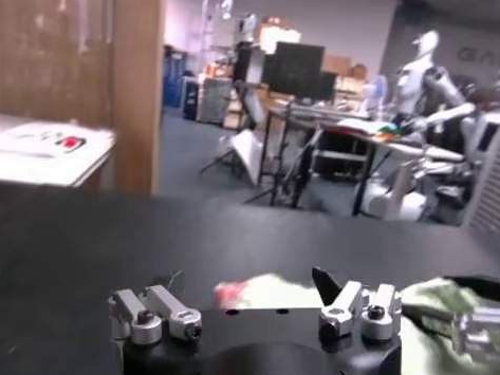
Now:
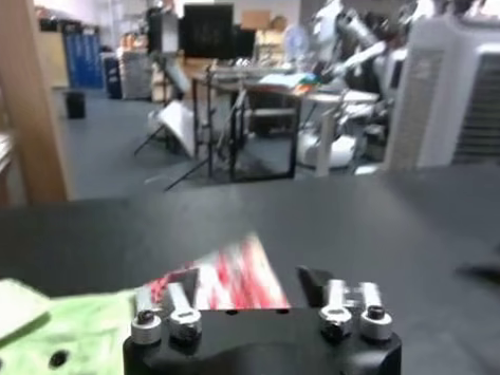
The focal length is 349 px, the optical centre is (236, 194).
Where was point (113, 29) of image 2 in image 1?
[199, 56]
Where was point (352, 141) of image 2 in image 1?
[422, 198]
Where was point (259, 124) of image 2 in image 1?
[325, 165]
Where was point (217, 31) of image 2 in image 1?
[305, 69]
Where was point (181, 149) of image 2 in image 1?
[245, 176]
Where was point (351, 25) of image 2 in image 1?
[440, 82]
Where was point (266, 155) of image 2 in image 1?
[329, 197]
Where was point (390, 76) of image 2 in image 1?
[479, 138]
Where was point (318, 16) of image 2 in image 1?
[405, 69]
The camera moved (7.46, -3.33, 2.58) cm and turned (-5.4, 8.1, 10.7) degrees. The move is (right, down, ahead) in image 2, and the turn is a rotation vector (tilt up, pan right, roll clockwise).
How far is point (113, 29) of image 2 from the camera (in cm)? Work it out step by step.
In image 1: (199, 56)
Lens distortion: small
Without the rotation = (199, 56) rotated by (5.4, -8.1, -10.7) degrees = (115, 26)
Parallax in y = 26 - 29 = -3 px, too small to triangulate
Estimated depth ≈ 684.7 cm
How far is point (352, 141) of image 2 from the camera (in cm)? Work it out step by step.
In image 1: (422, 198)
Lens distortion: small
Without the rotation = (422, 198) rotated by (5.4, -8.1, -10.7) degrees = (359, 138)
Parallax in x = 359 - 352 = 7 px, too small to triangulate
Estimated depth ≈ 297.3 cm
